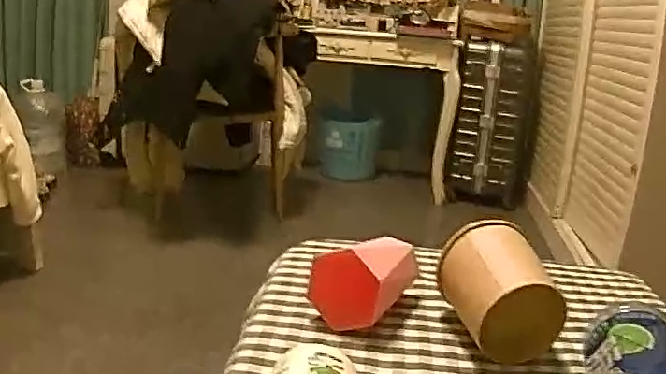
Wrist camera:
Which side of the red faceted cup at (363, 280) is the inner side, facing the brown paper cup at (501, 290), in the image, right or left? right
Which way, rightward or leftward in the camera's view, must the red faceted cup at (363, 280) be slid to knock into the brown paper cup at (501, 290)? rightward
